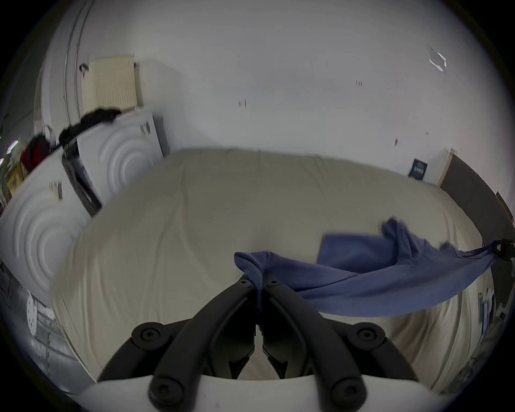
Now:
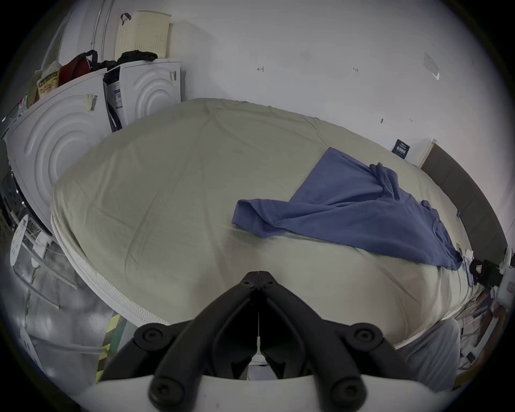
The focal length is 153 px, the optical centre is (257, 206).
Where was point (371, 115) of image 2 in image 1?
[380, 136]
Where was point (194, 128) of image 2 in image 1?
[154, 235]
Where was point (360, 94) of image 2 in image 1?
[365, 114]
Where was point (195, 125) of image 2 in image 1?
[157, 228]
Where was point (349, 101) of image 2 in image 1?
[354, 125]
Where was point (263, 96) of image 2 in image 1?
[251, 136]
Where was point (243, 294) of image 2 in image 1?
on the gripper
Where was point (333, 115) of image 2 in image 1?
[336, 145]
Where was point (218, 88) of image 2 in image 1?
[200, 133]
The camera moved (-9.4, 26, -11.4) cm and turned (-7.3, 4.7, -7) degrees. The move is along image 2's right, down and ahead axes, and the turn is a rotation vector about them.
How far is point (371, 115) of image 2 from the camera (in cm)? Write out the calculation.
In image 1: (380, 136)
Lens distortion: too large to triangulate
Depth ≈ 80.9 cm
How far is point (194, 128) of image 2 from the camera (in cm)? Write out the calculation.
In image 1: (154, 235)
Lens distortion: too large to triangulate
Depth ≈ 43.8 cm
